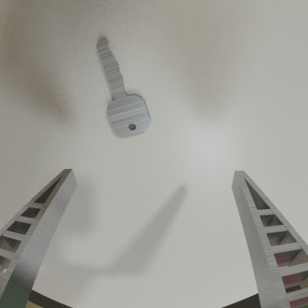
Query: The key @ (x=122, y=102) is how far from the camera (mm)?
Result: 103 millimetres
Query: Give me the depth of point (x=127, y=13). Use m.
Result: 0.083 metres
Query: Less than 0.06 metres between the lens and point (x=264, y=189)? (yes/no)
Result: no
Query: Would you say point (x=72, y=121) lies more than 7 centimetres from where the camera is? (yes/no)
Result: yes
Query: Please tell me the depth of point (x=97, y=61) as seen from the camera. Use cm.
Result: 9.6 centimetres
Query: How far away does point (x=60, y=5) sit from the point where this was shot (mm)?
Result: 80 millimetres
